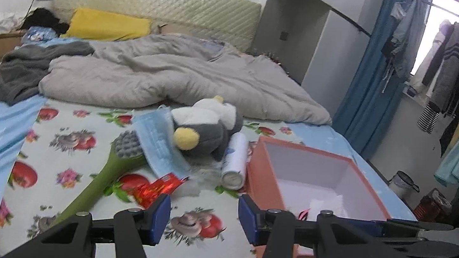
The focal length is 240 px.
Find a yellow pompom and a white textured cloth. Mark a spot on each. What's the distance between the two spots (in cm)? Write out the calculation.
Yellow pompom: at (187, 138), depth ≈ 51.7 cm
White textured cloth: at (143, 72), depth ≈ 86.5 cm
Offset in the image plane ≈ 33.2 cm
Depth offset = 86.5 − 51.7 = 34.8 cm
Straight-line distance = √(offset in the image plane² + depth offset²) = √(33.2² + 34.8²) = 48.1 cm
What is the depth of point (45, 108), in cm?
58.4
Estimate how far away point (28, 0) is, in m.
1.270
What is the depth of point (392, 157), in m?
1.908
